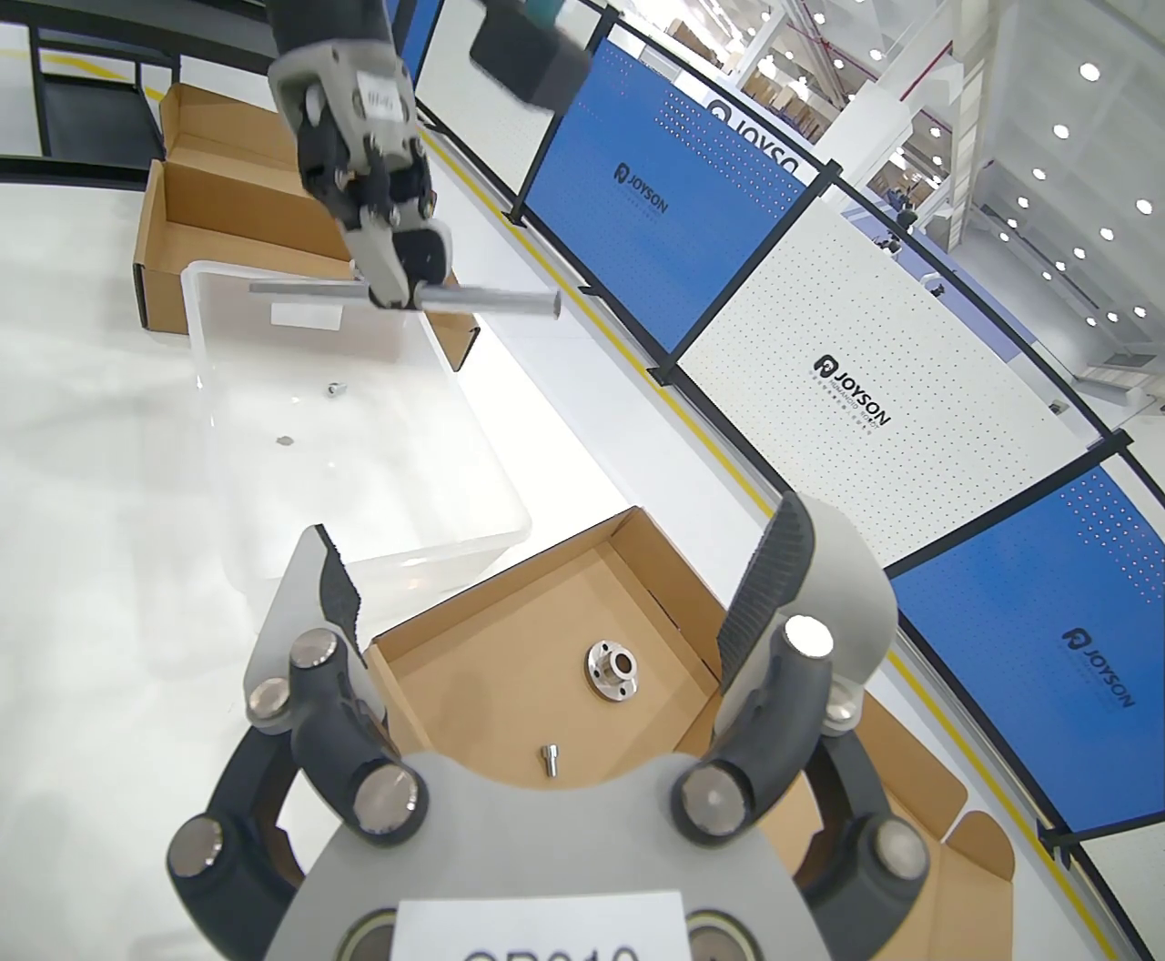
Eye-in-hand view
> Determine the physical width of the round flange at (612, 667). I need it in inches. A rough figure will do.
2 inches
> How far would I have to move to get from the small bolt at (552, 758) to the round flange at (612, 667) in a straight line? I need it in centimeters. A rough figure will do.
9 centimeters
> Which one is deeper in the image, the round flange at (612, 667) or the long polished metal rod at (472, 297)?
the round flange
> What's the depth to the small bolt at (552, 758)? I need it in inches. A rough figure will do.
12 inches
